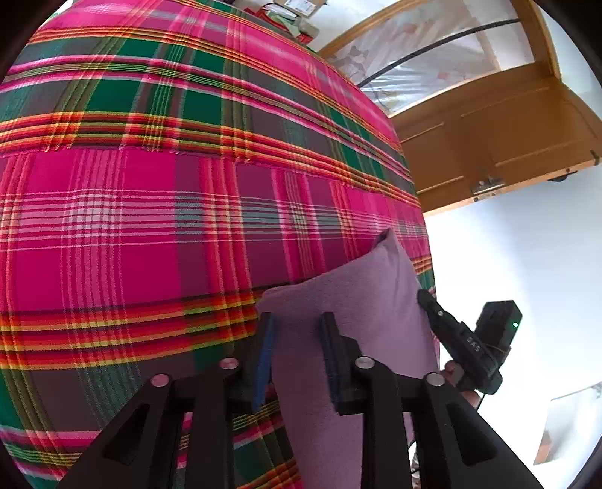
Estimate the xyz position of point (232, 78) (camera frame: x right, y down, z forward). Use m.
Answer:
(-0.068, -0.182, 0.177)

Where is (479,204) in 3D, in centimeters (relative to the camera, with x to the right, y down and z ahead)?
(103.5, -30.9, 102.4)

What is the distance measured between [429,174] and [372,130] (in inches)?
35.70

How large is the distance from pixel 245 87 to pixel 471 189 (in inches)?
42.68

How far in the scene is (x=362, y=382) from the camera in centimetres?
7.5

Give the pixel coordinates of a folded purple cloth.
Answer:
(361, 285)

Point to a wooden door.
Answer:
[507,143]

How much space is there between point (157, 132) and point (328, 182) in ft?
0.572

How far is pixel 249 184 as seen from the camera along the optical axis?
0.556 ft

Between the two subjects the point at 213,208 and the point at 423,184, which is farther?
the point at 423,184

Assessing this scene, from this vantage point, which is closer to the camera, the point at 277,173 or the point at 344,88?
the point at 277,173

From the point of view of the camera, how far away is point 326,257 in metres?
0.210

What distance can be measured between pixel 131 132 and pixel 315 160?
0.180 metres

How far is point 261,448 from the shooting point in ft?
0.414

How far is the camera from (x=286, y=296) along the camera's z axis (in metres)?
0.135

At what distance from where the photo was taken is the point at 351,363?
0.278 feet

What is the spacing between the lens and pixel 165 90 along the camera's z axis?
127 millimetres

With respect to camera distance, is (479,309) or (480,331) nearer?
(480,331)

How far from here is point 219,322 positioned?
134 mm
